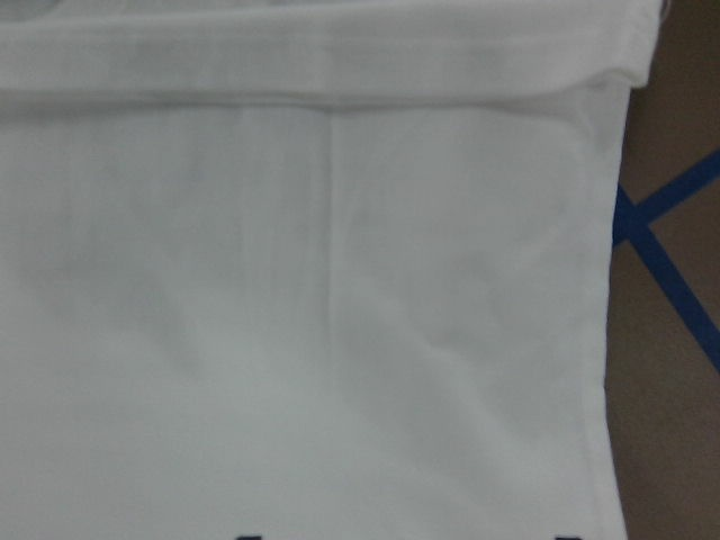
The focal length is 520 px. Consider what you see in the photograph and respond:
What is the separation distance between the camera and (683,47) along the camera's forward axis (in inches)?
8.53

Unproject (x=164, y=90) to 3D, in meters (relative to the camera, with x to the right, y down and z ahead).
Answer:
(-0.091, -0.082, 0.241)

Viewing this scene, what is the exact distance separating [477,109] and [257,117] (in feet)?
0.33

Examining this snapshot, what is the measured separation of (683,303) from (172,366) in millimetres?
236

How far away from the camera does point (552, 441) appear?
0.24 m

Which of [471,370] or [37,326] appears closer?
[471,370]

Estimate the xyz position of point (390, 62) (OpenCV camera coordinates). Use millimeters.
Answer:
(13, -90, 228)

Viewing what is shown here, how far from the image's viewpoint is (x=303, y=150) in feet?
0.78

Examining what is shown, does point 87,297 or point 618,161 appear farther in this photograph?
point 87,297

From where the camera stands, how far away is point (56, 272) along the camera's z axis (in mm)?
257

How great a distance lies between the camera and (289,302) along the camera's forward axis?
24.5 cm

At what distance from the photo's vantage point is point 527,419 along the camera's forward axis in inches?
9.48

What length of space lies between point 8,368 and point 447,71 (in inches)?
10.24

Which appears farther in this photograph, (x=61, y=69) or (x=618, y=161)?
(x=61, y=69)

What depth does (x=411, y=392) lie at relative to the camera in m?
0.24

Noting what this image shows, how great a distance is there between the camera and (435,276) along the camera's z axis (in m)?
0.24

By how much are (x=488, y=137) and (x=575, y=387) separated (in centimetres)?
12.0

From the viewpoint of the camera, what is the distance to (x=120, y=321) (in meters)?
0.26

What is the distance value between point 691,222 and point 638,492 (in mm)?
124

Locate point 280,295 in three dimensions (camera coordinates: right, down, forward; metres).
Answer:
(-0.038, 0.013, 0.245)

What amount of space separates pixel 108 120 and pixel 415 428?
0.20 metres
